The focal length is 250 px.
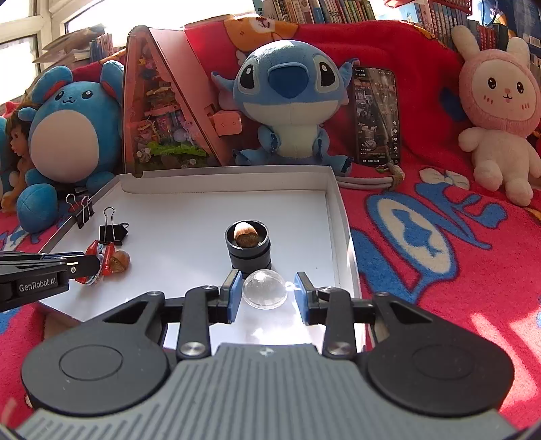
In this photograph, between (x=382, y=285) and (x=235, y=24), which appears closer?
(x=382, y=285)

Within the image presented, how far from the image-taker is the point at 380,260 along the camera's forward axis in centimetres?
20.4

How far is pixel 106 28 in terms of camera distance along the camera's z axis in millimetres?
361

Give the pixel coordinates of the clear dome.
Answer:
[265,289]

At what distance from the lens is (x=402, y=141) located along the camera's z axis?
0.358 meters

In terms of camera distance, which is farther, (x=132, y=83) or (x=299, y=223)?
(x=132, y=83)

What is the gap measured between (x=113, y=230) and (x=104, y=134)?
7.33 inches

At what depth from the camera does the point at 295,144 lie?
0.315 meters

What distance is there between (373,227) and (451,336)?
19.5cm

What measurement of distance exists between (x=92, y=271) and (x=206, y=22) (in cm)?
42.1

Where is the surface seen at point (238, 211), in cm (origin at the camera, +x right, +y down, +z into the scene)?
(-3.2, -0.5, 27.7)

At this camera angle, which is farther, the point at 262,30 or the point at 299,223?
the point at 262,30

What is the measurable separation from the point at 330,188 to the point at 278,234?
0.082m

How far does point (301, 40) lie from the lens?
337 mm

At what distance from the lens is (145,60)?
0.268 meters

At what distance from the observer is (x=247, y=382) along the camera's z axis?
0.046 meters

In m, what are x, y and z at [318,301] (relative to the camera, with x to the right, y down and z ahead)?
(0.020, 0.034, 0.095)

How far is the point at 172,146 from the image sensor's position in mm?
343
